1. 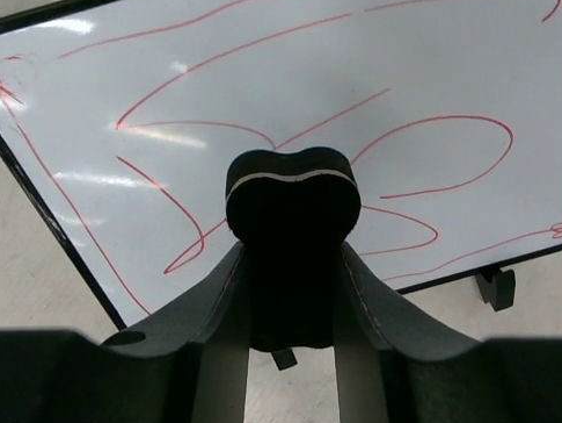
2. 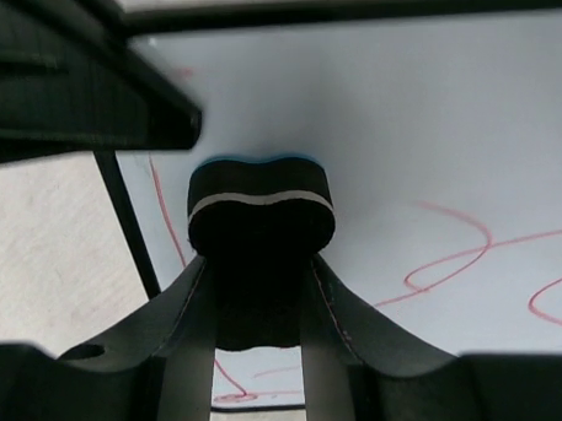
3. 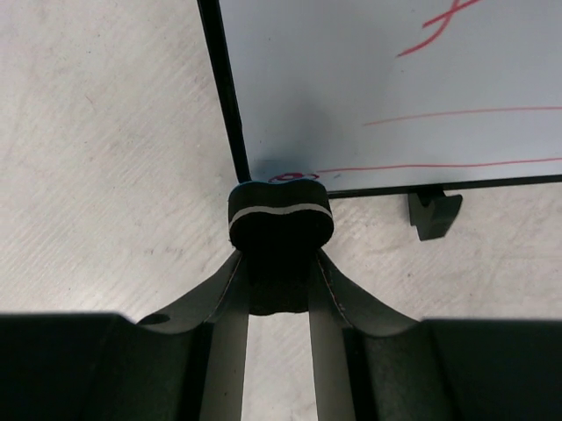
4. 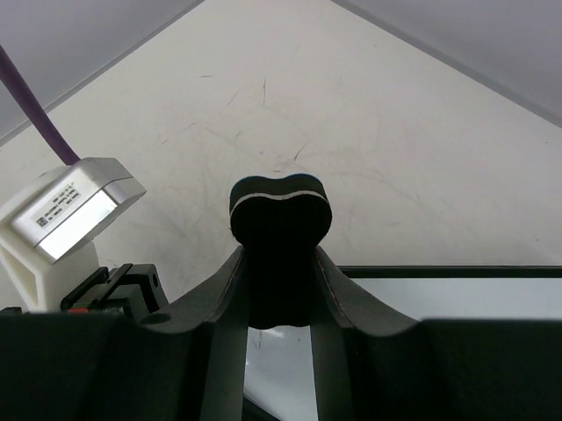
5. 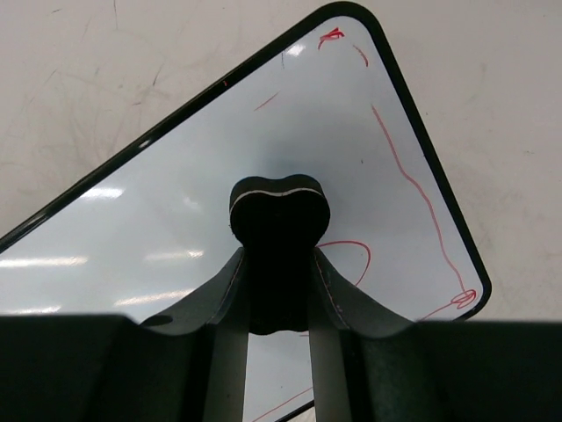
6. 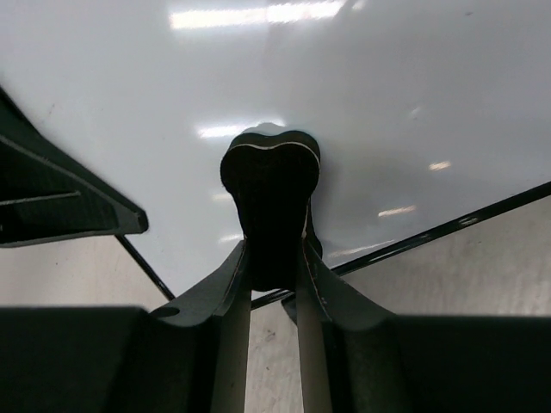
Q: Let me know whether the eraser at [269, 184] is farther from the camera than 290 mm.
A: No
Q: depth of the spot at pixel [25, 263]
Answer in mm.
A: 368
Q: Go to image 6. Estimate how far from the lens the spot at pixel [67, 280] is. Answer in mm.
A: 324
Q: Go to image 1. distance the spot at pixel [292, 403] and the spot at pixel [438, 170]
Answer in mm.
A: 185
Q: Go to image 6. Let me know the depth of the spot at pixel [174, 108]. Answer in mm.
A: 156
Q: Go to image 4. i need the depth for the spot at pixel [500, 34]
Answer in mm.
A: 401
